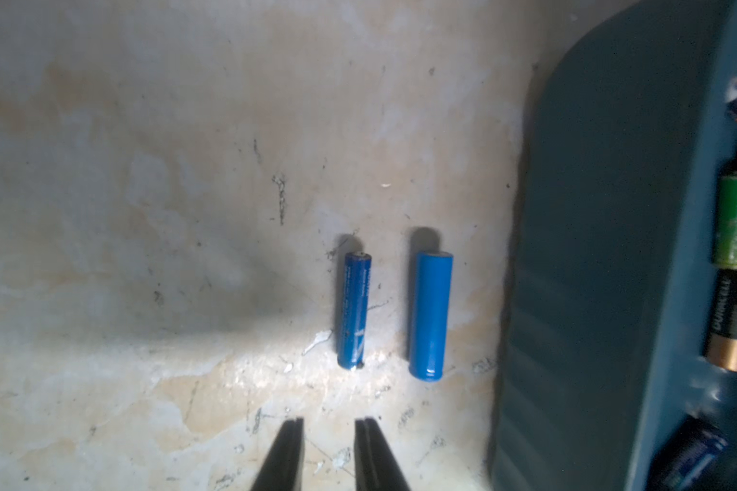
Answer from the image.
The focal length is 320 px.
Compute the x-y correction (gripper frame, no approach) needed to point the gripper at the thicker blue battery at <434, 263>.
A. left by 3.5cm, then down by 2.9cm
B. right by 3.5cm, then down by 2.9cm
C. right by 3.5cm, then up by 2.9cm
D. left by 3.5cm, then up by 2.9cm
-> C
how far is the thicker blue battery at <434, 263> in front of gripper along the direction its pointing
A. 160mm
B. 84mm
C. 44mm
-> C
